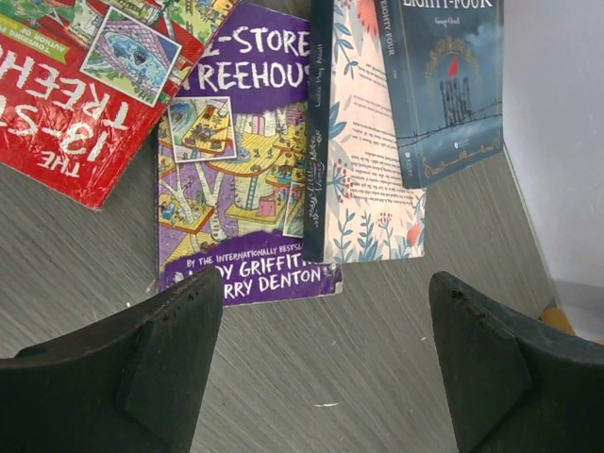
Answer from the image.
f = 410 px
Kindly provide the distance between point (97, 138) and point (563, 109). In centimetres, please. 41.4
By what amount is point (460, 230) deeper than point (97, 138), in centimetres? 19.8
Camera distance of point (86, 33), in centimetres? 21.5
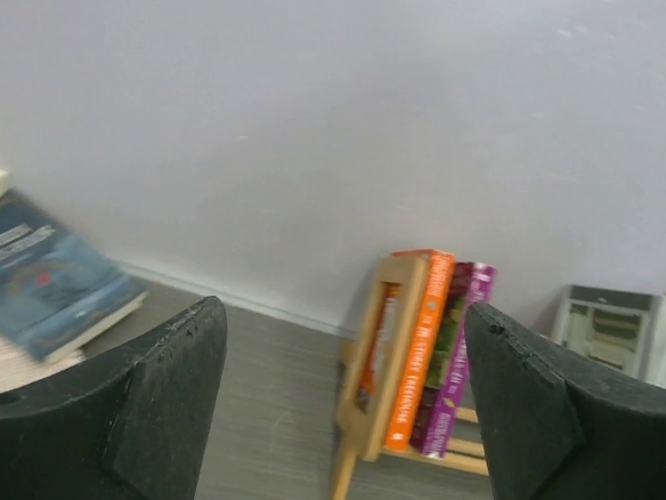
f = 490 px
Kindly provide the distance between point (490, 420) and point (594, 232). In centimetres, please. 54.5
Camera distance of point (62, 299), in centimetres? 54.5
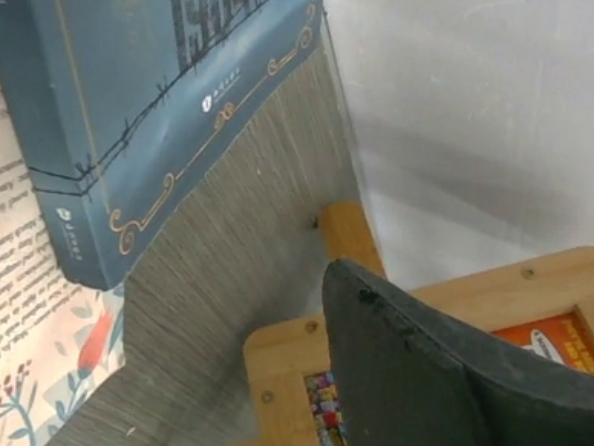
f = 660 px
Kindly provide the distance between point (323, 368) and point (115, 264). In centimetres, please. 22.2
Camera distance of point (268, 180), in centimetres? 35.1
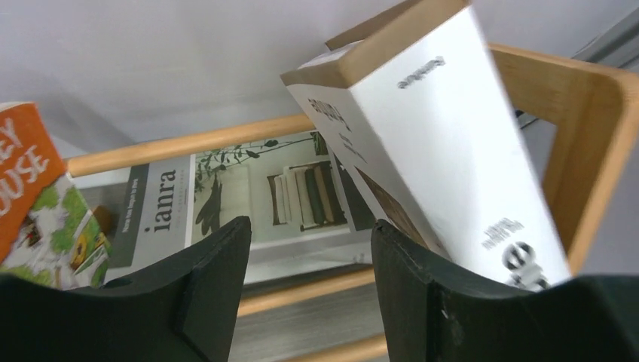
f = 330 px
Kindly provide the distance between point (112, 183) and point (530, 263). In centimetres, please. 38.5
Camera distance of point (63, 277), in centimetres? 21.4
